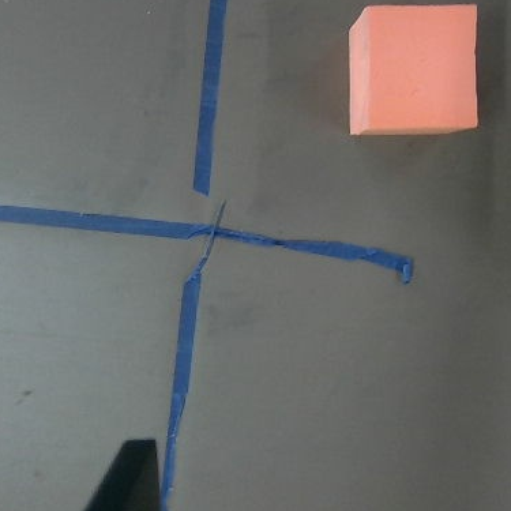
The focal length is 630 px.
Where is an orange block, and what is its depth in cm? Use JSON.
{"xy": [410, 51], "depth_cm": 32.4}
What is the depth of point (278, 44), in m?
0.377
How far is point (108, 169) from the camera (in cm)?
37.8
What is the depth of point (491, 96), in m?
0.387
